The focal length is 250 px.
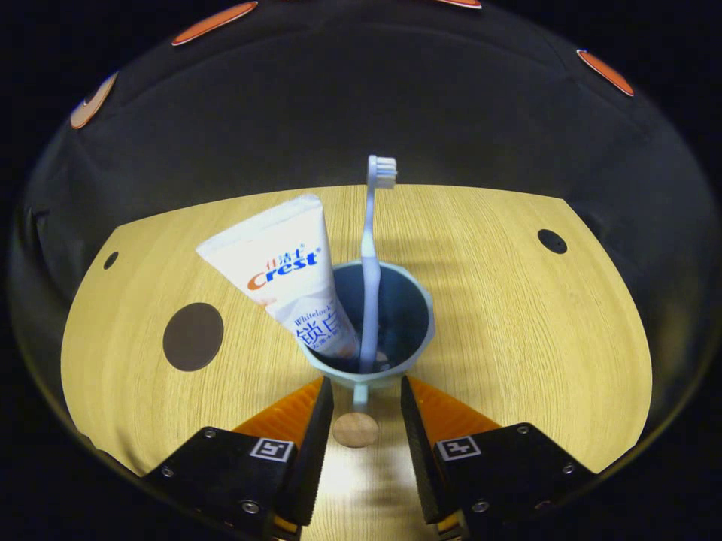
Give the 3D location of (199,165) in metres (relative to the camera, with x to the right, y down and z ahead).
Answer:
(-0.255, -0.191, 0.282)

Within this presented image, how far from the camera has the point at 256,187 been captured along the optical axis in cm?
34.1

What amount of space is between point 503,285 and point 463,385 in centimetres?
12.6

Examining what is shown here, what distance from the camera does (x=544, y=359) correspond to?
0.528 feet

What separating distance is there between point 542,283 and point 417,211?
0.188m

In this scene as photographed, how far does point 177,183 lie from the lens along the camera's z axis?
11.98 inches

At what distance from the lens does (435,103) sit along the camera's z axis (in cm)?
21.3

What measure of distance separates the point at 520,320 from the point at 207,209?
470 millimetres

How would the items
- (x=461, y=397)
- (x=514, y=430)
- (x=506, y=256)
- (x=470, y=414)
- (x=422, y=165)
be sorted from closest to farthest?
(x=514, y=430), (x=470, y=414), (x=461, y=397), (x=506, y=256), (x=422, y=165)

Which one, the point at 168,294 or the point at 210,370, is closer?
the point at 210,370

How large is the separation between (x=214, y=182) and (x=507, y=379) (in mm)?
482

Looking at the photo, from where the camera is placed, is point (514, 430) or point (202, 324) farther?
point (202, 324)

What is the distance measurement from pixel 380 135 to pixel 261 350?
31.0 centimetres

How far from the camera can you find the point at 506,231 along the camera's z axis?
27.2cm

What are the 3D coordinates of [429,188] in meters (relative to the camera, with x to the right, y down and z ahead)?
(0.103, -0.143, 0.336)

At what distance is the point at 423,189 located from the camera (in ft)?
1.092

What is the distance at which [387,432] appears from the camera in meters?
0.139

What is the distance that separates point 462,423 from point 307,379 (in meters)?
0.124

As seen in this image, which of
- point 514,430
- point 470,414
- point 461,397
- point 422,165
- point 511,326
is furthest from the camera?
point 422,165

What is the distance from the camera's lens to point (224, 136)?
0.798 ft

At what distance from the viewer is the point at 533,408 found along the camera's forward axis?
132 mm

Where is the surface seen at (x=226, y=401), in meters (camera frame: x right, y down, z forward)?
(-0.113, 0.123, 0.148)

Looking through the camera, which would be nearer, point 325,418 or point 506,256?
point 325,418
